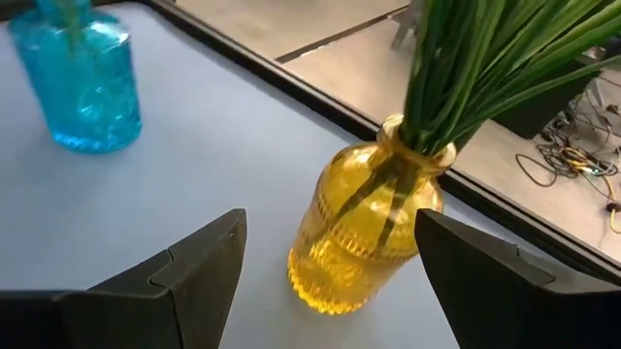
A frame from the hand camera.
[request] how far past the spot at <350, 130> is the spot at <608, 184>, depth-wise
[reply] The spot at <608, 184> is 1.722 m farther back.
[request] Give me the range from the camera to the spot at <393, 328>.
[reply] The depth is 0.205 m.
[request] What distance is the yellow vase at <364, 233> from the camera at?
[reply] 0.143 m.
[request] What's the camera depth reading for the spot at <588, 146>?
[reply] Looks like 2.283 m.
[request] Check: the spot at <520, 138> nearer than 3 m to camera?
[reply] Yes.
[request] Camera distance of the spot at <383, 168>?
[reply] It's about 0.138 m away.
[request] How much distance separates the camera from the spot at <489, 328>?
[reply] It's roughly 0.073 m from the lens.
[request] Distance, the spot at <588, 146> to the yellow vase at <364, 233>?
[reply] approx 2.952 m
